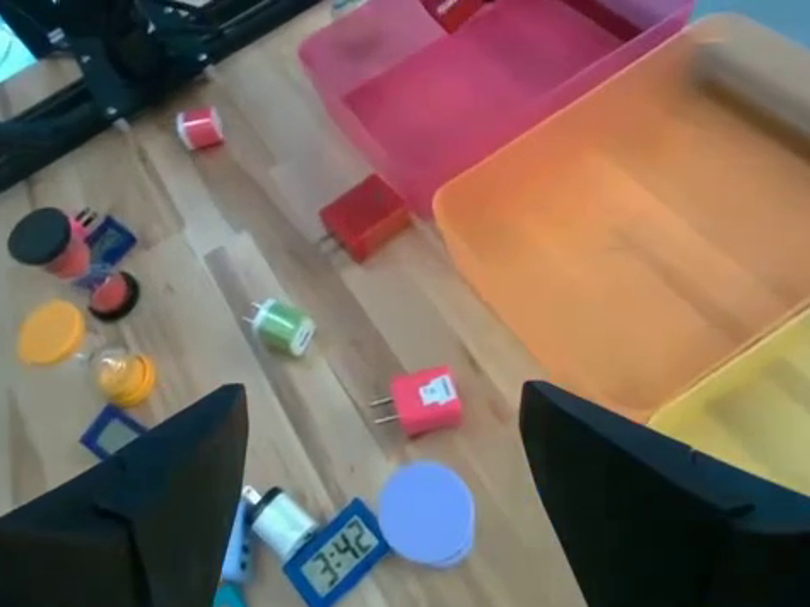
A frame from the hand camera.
Would swinging the camera right bring the yellow tray at pixel (778, 412) closer to the middle of the image? -> yes
If the two vertical halves of the frame changed places, would the part of the yellow tray at pixel (778, 412) be found to the left of the centre line? -> yes
